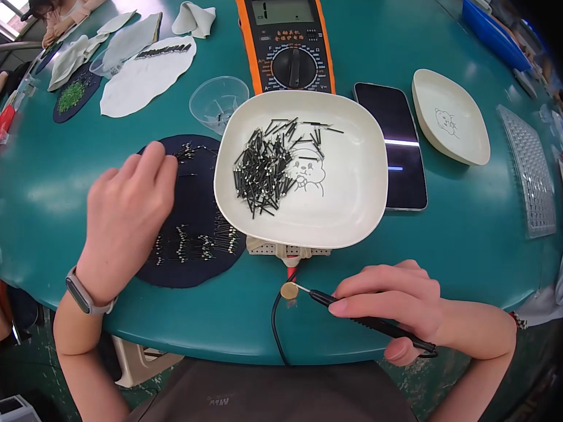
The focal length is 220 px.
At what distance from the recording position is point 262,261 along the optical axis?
22.8cm

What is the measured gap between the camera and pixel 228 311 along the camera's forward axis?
21.7 centimetres

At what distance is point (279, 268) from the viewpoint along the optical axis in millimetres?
227

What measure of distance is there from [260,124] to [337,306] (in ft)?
0.597

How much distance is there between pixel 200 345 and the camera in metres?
0.208

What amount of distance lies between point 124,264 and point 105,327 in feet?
0.513

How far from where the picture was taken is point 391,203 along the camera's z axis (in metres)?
0.230

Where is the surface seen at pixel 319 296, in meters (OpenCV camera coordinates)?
(0.028, 0.060, 0.150)

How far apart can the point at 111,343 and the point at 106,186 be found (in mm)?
536

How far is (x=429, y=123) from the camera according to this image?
21.6cm

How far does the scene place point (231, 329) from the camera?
0.696 ft

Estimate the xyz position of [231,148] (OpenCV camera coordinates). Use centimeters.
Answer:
(-4.5, -5.9, 20.0)

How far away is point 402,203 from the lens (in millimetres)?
229

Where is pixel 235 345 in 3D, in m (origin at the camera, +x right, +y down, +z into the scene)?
(-0.046, 0.146, 0.208)

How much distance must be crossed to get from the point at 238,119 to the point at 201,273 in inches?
6.42

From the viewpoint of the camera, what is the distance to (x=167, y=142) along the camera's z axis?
0.820 ft

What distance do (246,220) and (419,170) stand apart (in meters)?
0.211
